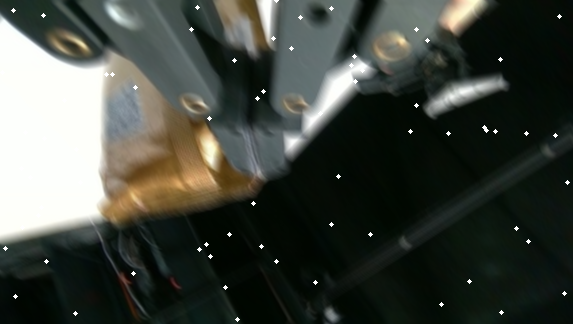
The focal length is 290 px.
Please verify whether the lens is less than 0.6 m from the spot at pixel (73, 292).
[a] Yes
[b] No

b

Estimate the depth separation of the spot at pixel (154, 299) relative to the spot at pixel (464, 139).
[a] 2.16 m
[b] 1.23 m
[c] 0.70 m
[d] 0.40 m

c

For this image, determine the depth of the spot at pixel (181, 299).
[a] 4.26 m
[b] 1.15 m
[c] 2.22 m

b

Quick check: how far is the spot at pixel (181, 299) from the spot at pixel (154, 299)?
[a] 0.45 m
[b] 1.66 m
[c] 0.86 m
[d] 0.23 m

c

